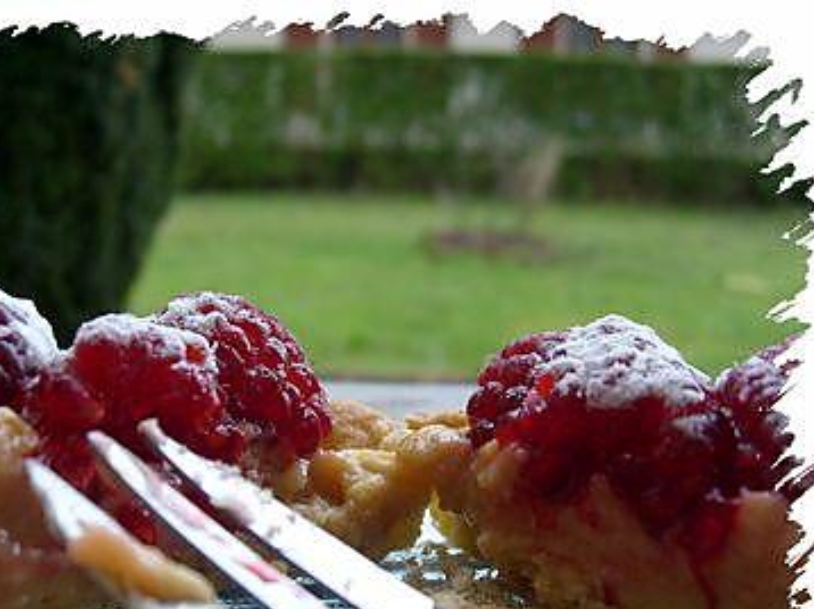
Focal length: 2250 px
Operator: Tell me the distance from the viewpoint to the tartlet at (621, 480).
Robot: ~9.3 in
